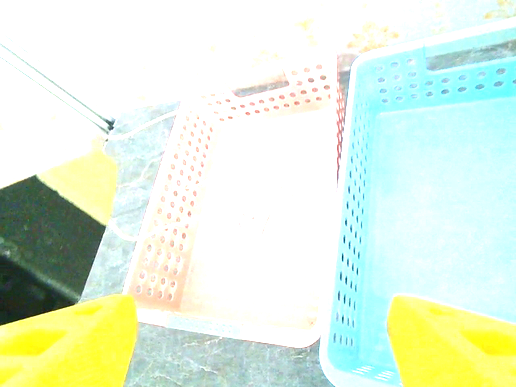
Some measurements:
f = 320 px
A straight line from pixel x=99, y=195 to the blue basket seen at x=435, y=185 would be 29.2 cm long.
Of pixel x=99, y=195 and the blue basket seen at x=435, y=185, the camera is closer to pixel x=99, y=195.
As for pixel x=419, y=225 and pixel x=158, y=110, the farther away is pixel x=158, y=110.
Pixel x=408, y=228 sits 29.9 cm from the camera.
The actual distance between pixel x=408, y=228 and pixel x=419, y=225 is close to 0.9 cm.
